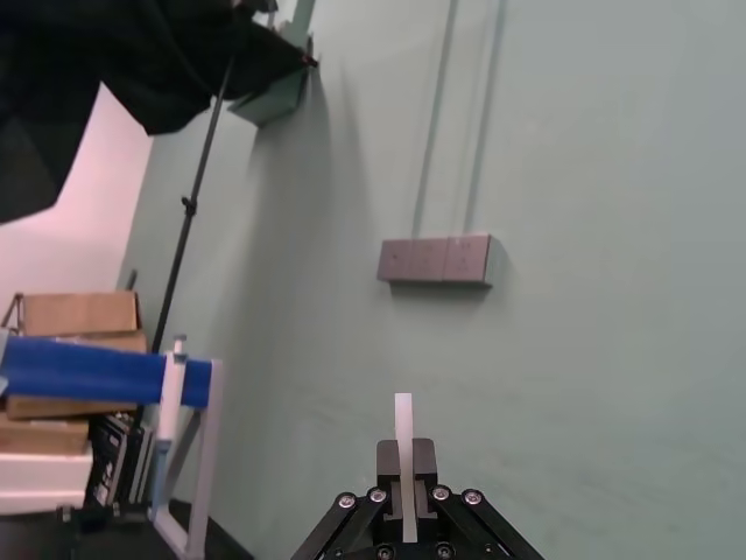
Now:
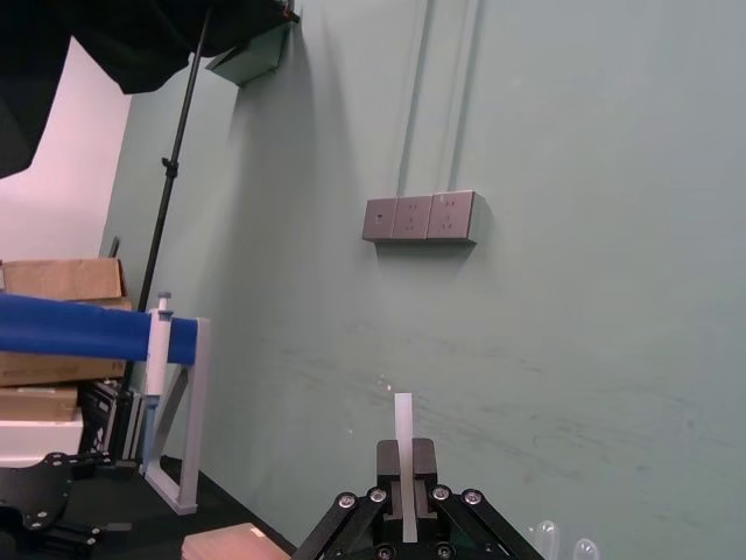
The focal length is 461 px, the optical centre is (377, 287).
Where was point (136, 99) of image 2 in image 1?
[159, 139]
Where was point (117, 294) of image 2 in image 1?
[132, 327]
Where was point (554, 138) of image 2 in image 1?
[570, 183]
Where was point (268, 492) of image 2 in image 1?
[277, 537]
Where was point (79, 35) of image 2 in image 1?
[108, 81]
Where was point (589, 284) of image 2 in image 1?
[609, 330]
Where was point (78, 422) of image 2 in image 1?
[88, 457]
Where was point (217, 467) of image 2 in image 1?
[225, 511]
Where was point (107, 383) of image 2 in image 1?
[119, 416]
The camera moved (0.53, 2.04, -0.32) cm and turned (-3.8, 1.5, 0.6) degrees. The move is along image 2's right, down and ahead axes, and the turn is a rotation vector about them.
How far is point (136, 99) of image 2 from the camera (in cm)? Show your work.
Match in image 1: (159, 139)
Lens distortion: small
Without the rotation = (159, 139) rotated by (3.8, -1.5, -0.6) degrees = (137, 105)
Shift in y = 105 − 99 = 6 px, too small to triangulate
Estimated depth ≈ 247.9 cm
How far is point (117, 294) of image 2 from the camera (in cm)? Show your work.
Match in image 1: (132, 327)
Lens distortion: small
Without the rotation = (132, 327) rotated by (3.8, -1.5, -0.6) degrees = (118, 299)
Shift in y = 299 − 294 = 5 px, too small to triangulate
Estimated depth ≈ 173.7 cm
